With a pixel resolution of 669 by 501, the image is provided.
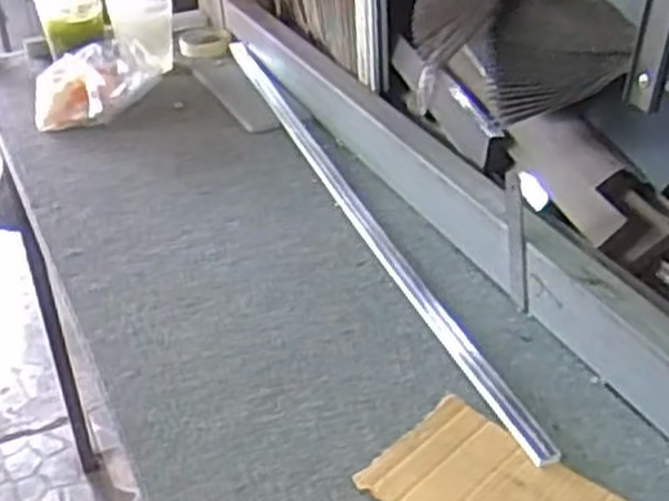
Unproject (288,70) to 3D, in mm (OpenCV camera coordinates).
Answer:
(-76, -298, 1497)

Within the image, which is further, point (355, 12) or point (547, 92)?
point (355, 12)

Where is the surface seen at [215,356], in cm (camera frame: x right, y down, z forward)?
(-11.8, 10.6, 92.3)

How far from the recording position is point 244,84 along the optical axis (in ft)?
5.175

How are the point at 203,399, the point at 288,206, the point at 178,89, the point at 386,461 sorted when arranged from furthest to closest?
the point at 178,89 → the point at 288,206 → the point at 203,399 → the point at 386,461

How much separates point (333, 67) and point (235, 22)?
1.185 feet

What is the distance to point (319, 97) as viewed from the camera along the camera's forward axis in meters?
1.406

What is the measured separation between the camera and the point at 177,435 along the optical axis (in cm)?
82.1

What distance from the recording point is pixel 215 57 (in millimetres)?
1688

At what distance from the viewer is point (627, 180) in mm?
955

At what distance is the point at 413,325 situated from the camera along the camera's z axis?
37.10 inches

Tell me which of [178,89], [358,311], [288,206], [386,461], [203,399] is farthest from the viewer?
[178,89]

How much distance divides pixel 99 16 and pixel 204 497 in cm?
110.3

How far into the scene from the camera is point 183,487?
76.9 cm

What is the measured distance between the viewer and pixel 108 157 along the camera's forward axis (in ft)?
4.309

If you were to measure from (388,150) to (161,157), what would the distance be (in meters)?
0.336

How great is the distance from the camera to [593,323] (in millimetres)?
848

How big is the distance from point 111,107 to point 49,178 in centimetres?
19.8

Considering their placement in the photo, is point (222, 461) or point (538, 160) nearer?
point (222, 461)

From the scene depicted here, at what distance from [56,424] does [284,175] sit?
147.6 centimetres

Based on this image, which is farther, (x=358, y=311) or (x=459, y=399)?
(x=358, y=311)

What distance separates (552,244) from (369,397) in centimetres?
23.8

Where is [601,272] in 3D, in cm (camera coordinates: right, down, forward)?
(25.9, 2.1, 87.2)
